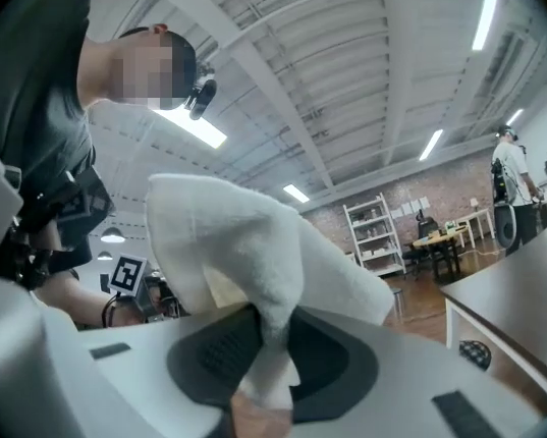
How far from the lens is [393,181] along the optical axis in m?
3.742

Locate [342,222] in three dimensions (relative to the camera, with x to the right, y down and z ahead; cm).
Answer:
(204.9, 9.6, 432.1)

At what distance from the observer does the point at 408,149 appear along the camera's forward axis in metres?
3.182

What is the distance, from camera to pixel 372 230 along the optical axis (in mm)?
3468

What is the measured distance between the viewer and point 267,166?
3.222 metres

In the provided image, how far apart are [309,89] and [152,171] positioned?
9.600 ft

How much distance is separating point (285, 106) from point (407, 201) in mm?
4146

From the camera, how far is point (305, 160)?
3272 millimetres

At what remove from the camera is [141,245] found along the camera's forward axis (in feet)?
18.077

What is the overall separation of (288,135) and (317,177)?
6.420 feet

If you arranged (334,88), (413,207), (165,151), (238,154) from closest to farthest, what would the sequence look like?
1. (334,88)
2. (165,151)
3. (238,154)
4. (413,207)

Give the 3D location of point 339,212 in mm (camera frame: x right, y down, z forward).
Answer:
(1989, -209, 4412)

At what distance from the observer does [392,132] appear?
2.275 meters

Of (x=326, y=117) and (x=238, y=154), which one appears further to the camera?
(x=238, y=154)

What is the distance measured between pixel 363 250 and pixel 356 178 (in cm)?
198.7

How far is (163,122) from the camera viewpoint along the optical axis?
1622 mm

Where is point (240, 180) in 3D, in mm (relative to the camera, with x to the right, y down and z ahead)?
(-764, -898, 3533)

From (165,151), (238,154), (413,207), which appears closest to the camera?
(165,151)

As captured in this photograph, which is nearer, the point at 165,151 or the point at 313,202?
the point at 165,151

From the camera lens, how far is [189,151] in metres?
2.266

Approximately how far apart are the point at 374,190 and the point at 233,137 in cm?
400.3

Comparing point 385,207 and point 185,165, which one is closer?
point 185,165

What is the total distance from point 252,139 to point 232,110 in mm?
635
